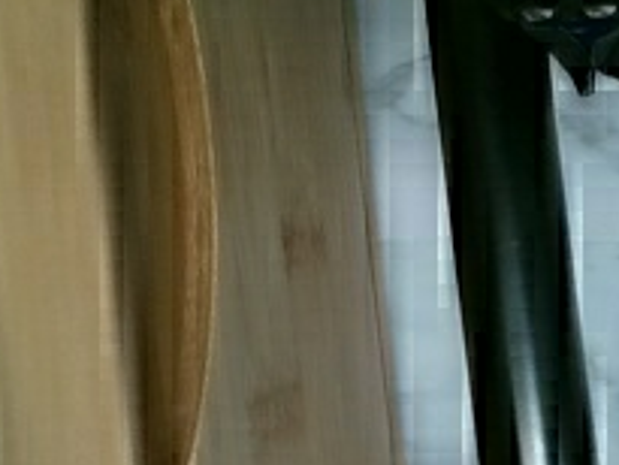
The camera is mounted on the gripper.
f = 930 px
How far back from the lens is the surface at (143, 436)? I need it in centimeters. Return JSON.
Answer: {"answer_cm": 15.4}
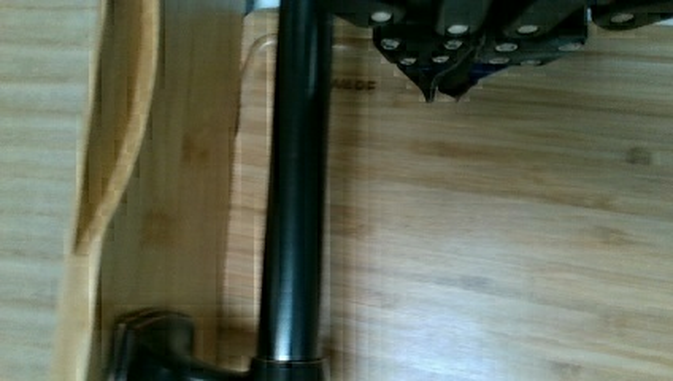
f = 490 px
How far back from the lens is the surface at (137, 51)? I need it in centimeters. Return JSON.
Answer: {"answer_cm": 17.3}
